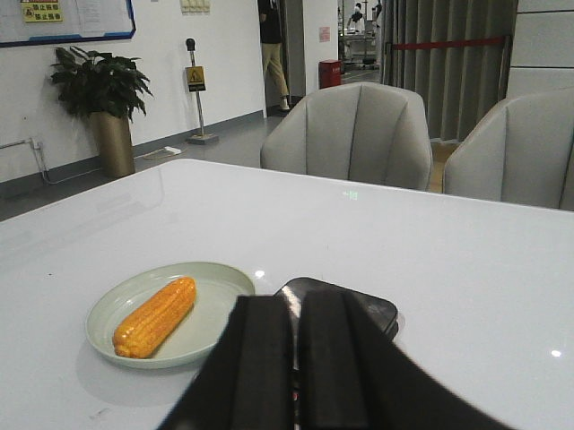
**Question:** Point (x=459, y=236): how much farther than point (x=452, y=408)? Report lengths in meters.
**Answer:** ~0.639 m.

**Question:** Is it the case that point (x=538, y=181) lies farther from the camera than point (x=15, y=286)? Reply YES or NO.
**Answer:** YES.

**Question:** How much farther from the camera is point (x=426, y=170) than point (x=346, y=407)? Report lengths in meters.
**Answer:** ~1.003 m.

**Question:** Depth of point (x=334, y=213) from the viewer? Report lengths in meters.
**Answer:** ~0.827 m.

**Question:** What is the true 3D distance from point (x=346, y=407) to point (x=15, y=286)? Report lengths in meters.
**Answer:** ~0.696 m.

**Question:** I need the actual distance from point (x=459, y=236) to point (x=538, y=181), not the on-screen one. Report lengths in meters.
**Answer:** ~0.479 m.

